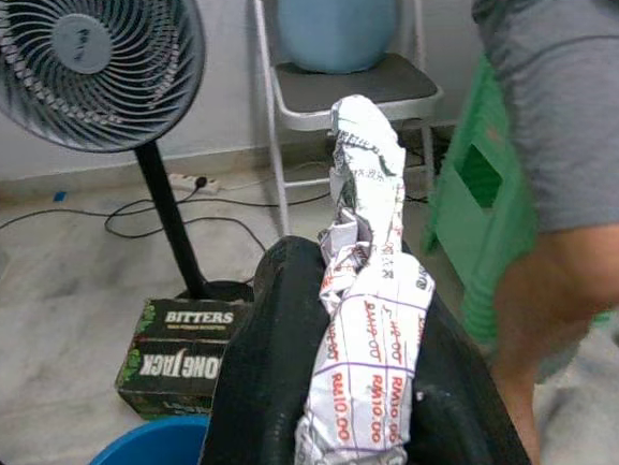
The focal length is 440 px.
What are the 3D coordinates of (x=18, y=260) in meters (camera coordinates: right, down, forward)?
(-0.776, 0.074, 1.143)

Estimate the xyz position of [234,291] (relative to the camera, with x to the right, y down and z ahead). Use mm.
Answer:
(-170, 134, 987)

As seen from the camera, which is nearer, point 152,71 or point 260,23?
point 152,71

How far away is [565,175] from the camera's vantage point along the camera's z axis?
49.0cm

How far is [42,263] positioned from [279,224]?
0.63 metres

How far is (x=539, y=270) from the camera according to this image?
1.762ft

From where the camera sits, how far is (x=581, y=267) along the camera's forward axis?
474 mm

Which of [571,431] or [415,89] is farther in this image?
[415,89]

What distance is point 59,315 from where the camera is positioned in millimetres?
1007

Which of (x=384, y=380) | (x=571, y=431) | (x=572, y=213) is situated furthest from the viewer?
(x=571, y=431)

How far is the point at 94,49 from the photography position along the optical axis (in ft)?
1.50

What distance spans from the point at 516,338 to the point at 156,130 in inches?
22.73

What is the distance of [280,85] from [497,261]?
614 mm

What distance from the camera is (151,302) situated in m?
0.84

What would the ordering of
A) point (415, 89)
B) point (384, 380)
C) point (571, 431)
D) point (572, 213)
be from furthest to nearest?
1. point (415, 89)
2. point (571, 431)
3. point (572, 213)
4. point (384, 380)

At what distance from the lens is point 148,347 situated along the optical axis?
78.0cm

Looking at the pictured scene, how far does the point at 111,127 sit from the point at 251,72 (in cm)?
79.4

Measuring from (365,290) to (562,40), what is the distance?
0.58 meters

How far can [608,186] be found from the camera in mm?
465

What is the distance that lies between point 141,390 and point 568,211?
0.69 m

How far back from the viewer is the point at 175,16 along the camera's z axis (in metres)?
0.48

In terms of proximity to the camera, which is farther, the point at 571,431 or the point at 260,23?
the point at 260,23

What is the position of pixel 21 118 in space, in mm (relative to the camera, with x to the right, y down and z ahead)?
(-330, -131, 487)
